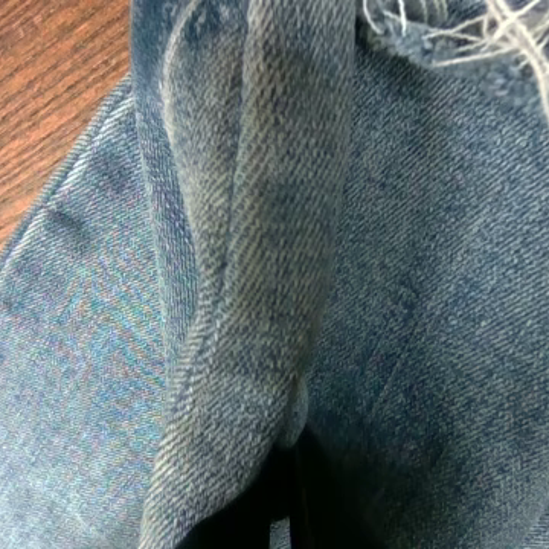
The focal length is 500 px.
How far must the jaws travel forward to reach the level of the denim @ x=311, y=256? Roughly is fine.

1 cm

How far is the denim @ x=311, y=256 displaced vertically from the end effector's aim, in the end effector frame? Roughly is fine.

up: 4 cm

